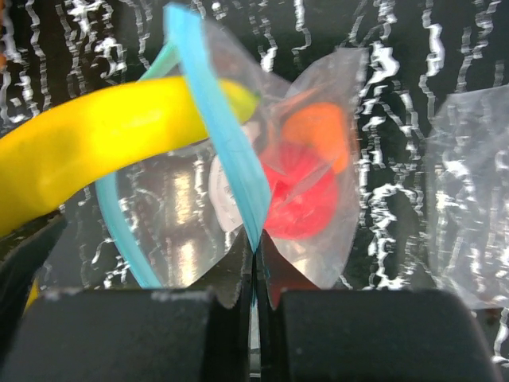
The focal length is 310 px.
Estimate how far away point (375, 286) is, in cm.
36.6
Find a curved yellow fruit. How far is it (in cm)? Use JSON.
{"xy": [108, 129], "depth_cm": 11.9}
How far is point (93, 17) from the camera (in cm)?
36.2
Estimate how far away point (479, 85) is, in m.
0.326
